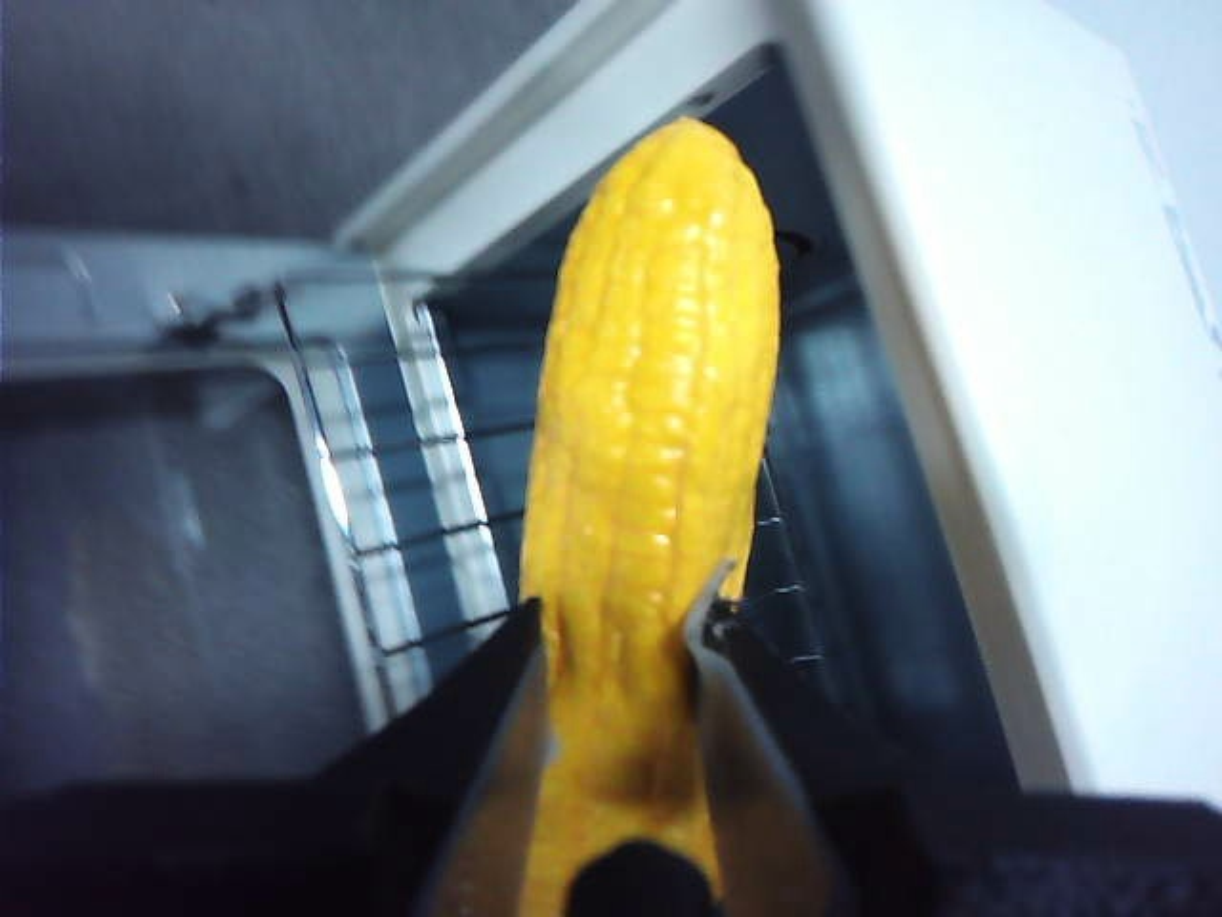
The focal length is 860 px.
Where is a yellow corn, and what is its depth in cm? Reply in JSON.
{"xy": [659, 363], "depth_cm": 11.7}
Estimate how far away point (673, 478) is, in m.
0.118
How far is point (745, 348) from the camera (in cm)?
12.2
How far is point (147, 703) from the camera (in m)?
0.225
